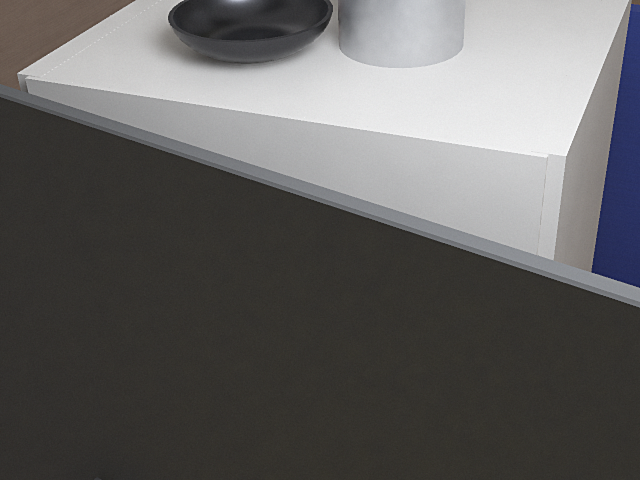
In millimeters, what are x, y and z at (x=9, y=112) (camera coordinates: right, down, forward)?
(-124, -51, 378)

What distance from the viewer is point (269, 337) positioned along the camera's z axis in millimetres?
349

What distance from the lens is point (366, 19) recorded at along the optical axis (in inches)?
21.80

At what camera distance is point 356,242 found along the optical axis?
29.9cm

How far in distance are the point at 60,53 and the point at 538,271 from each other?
42.6 cm

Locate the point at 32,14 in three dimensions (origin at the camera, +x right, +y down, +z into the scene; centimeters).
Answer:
(-123.4, -96.7, 405.2)

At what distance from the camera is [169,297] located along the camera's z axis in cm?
37.5

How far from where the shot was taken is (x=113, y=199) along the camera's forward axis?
0.365 metres

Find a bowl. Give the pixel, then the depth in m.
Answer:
[249, 26], 0.618 m

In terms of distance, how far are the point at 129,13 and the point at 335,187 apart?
233mm

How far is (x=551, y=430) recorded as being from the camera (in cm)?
28.9

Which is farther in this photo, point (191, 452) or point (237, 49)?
point (237, 49)

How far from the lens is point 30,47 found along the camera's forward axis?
12.248 feet

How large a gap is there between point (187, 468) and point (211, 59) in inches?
10.42

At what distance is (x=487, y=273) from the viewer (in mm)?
274

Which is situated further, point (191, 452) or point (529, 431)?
point (191, 452)

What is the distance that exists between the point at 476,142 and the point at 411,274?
205mm

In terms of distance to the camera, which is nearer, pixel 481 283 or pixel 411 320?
pixel 481 283
